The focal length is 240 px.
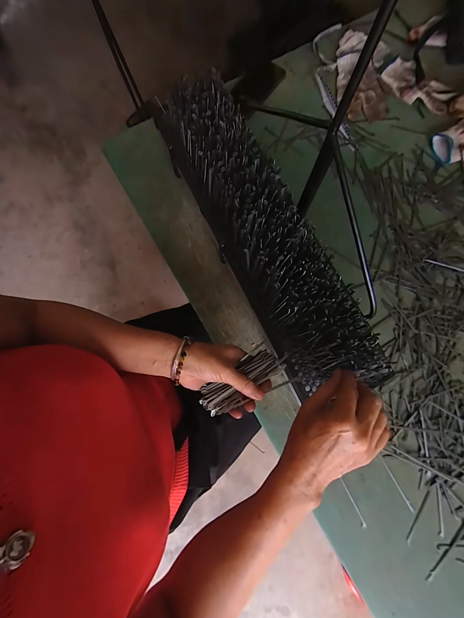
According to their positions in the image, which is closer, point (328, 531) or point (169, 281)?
point (328, 531)

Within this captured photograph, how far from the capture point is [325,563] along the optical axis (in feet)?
2.967

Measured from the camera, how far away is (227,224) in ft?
1.283

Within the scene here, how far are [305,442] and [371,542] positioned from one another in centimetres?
32.2

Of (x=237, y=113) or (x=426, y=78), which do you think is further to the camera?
(x=426, y=78)

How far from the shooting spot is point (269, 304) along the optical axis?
15.02 inches

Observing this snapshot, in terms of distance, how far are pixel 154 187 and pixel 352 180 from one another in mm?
433

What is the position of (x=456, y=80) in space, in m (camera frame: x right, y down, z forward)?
(0.514, -0.522, 0.553)

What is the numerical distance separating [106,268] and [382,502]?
3.972 feet

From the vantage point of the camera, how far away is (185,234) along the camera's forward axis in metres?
0.496

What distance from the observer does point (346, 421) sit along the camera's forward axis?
0.760 ft

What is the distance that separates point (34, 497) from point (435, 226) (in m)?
0.722

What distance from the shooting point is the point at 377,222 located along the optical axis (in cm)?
50.3

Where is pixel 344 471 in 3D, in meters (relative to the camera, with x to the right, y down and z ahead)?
(0.116, 0.167, 0.248)

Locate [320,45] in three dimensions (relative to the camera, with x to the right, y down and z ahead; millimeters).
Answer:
(216, -645, 592)

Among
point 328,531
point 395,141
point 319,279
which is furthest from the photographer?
point 395,141

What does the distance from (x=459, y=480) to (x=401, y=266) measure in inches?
15.01

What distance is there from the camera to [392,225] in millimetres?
504

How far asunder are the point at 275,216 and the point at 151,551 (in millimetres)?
409

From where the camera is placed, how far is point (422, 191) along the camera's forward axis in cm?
52.0

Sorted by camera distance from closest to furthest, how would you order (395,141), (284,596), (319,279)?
(319,279) < (395,141) < (284,596)

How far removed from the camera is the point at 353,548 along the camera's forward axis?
1.285 feet

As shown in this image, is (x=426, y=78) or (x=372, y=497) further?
(x=426, y=78)
